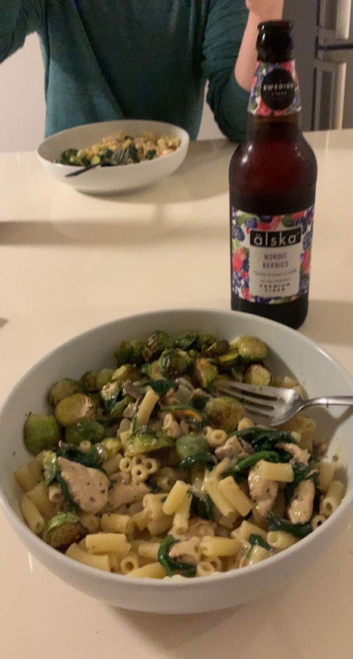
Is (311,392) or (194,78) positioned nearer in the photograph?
(311,392)

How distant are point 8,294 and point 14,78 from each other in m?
2.31

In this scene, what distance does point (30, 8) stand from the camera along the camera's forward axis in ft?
4.84

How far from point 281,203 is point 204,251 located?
32 cm

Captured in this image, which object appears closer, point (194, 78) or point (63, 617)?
point (63, 617)

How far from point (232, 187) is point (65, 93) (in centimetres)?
115

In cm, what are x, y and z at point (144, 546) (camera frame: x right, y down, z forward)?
(-3, 18, 49)

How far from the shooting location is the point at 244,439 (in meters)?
0.56

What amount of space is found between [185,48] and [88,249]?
0.92 m

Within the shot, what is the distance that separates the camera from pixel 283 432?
0.55 meters

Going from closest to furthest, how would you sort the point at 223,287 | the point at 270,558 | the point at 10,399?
1. the point at 270,558
2. the point at 10,399
3. the point at 223,287

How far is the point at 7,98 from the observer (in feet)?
9.36

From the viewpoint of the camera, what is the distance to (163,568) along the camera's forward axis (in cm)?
46

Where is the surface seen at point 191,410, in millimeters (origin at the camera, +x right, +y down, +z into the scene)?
(16, 83, 589)

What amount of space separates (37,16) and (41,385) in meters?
1.32

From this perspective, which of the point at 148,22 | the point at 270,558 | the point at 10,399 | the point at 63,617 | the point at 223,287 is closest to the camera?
the point at 270,558

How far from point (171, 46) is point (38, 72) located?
1417 millimetres

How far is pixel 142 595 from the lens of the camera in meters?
0.39

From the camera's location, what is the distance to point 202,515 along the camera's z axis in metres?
0.51

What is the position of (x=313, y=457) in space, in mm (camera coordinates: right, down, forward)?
(134, 125, 558)

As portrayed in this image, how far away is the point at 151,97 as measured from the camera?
165 cm

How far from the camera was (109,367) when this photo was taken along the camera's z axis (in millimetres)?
670

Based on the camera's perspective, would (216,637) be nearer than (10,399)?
Yes
